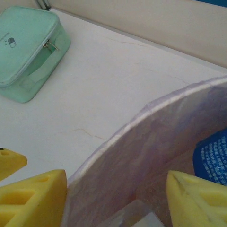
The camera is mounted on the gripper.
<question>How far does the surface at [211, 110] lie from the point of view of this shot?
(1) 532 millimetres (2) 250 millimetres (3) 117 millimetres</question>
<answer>3</answer>
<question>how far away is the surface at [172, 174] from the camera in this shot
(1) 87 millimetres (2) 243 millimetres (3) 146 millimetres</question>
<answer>1</answer>
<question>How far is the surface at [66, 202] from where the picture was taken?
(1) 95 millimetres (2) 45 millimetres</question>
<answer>1</answer>
